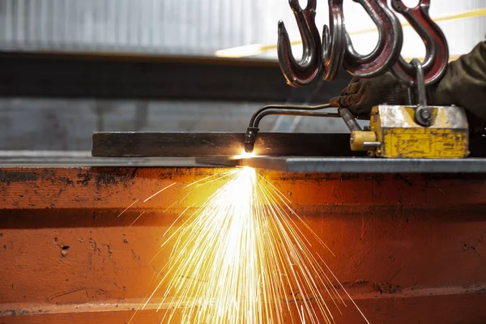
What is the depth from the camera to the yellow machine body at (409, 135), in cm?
120.9
